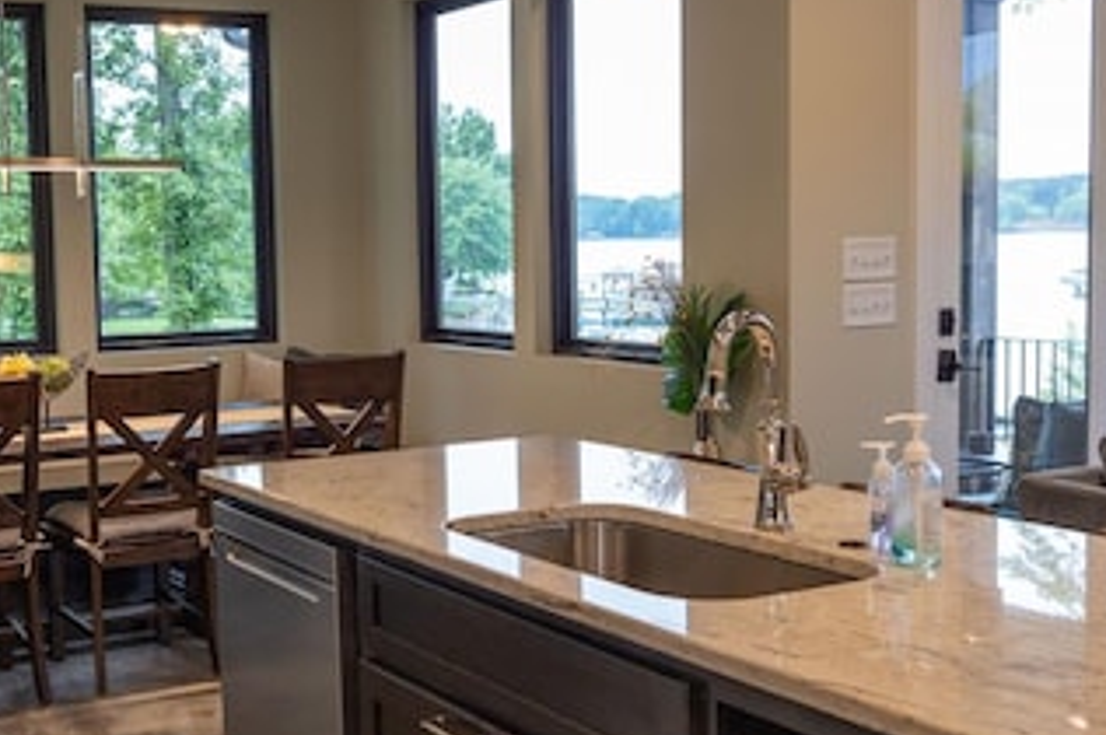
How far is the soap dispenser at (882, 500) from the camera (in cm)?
207.6
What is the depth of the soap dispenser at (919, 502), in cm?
203.1
